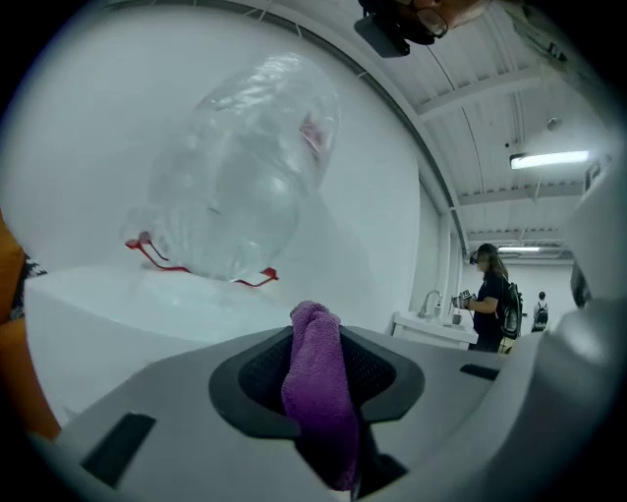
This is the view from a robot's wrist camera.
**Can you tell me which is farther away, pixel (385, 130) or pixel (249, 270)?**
pixel (385, 130)

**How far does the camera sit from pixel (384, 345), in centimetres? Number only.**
7.0

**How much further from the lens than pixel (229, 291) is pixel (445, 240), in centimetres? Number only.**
206.0

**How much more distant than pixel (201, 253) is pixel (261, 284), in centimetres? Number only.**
9.3

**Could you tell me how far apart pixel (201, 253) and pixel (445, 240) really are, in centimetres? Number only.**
334.2

